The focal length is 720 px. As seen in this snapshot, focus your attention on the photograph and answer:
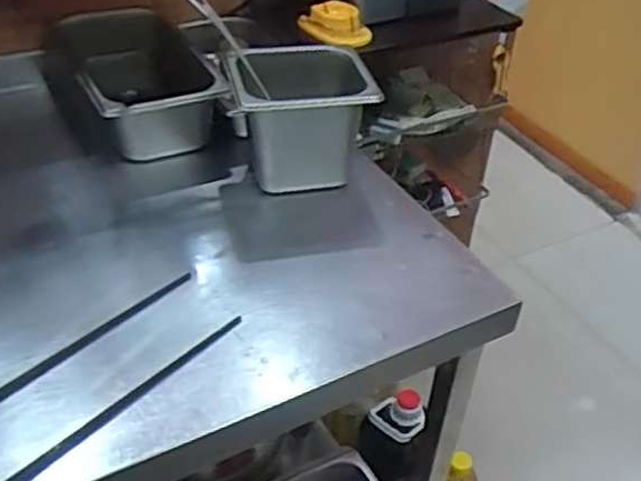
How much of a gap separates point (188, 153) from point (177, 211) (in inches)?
4.49

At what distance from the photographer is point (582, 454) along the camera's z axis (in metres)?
1.679

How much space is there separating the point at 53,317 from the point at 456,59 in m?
1.058

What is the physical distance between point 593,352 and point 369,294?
4.438 ft

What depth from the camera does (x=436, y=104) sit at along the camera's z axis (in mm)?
1355

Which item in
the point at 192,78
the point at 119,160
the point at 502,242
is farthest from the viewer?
the point at 502,242

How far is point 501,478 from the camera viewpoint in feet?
5.157

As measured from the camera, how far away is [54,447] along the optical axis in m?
0.632

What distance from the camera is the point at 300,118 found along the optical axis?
0.891m

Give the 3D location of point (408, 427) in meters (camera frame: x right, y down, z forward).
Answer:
(0.157, 0.335, 1.267)

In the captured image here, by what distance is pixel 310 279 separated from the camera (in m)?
0.841

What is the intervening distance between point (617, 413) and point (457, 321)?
123.3 centimetres

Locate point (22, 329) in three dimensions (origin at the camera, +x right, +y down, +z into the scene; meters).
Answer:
(-0.291, 0.089, 0.743)

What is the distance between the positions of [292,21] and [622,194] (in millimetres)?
1469

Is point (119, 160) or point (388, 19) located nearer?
point (119, 160)

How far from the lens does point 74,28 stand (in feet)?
3.461

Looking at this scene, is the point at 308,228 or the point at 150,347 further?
the point at 308,228

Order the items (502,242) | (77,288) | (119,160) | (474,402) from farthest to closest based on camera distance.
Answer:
1. (502,242)
2. (474,402)
3. (119,160)
4. (77,288)

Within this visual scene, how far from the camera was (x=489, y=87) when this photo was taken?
1593mm

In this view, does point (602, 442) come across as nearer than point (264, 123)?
No

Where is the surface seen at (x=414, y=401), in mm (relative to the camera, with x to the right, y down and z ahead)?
(173, 295, 1294)

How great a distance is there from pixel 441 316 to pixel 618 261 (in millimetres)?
1558

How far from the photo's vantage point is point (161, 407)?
681 millimetres
